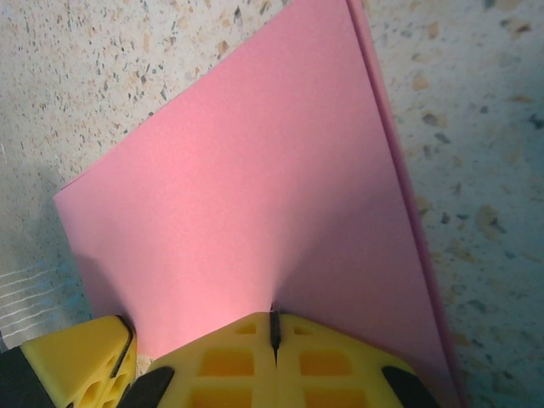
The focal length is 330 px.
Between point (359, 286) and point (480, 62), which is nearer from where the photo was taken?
point (480, 62)

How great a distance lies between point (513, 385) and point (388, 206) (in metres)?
0.038

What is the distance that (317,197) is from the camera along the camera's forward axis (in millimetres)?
75

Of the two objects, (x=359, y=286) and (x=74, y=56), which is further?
(x=74, y=56)

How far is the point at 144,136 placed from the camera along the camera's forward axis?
118 millimetres

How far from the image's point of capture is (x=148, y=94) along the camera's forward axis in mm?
111

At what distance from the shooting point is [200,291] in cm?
11.7

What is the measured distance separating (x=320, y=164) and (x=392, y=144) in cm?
1.6

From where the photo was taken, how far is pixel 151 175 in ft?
0.395

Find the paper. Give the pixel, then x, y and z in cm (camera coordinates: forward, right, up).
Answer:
(247,195), at (9.0, -0.7, 0.3)

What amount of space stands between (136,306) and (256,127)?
0.115 metres

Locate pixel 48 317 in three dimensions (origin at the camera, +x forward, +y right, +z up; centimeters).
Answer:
(28.9, -19.8, -9.7)

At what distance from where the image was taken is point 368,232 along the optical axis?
0.069 m

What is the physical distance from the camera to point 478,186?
0.179ft

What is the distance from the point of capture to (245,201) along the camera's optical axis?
91mm

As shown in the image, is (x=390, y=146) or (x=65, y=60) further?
(x=65, y=60)

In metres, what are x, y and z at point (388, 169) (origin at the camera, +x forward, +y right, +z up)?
(0.063, 0.022, 0.007)

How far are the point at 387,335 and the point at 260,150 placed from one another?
0.168 ft
